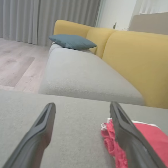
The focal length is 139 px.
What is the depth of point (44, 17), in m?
3.343
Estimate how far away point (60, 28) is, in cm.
273.0
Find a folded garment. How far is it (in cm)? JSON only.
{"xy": [155, 140], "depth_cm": 26.2}
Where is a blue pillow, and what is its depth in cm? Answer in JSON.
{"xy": [71, 42], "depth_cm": 166.5}
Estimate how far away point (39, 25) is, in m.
3.409
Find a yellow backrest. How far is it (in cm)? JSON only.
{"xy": [155, 65], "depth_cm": 77.3}
